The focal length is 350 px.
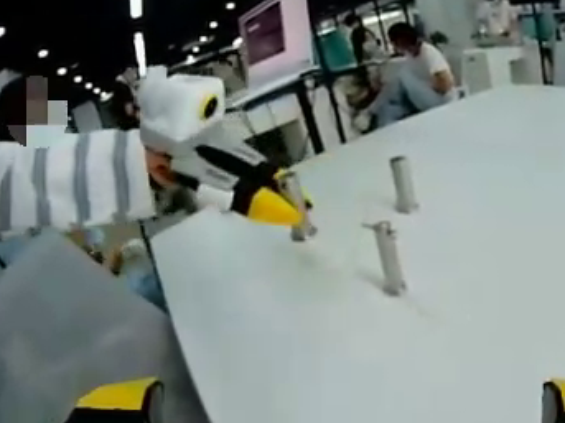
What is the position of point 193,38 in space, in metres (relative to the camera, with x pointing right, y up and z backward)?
(-1.441, 2.622, -4.785)

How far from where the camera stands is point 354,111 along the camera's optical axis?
241.4 cm

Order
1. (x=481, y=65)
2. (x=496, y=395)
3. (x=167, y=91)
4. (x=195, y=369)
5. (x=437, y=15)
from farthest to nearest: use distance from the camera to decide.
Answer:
(x=437, y=15) > (x=481, y=65) > (x=167, y=91) > (x=195, y=369) > (x=496, y=395)

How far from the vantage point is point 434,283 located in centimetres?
26.3

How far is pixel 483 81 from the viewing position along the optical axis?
2867 millimetres

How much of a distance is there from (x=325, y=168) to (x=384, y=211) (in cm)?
24.4

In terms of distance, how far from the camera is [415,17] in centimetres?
480.9

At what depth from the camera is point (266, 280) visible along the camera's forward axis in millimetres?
358

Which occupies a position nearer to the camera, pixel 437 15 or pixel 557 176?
pixel 557 176

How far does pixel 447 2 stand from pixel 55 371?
19.695ft

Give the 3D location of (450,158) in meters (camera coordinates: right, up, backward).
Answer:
(0.260, 0.086, -0.499)

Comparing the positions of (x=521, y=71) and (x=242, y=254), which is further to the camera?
(x=521, y=71)

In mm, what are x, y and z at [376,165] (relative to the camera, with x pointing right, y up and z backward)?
(155, 78, -566)

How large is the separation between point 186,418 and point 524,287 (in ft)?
0.925

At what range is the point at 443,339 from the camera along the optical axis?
20.8cm

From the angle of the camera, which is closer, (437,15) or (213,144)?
(213,144)

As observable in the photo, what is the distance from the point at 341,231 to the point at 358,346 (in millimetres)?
181

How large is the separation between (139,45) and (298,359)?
18.296ft

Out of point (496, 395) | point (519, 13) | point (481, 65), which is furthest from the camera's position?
point (519, 13)

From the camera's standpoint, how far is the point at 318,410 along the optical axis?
0.638ft

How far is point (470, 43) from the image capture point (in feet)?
14.211

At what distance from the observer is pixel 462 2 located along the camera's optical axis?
4.180 metres

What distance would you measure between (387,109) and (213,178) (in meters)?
2.175
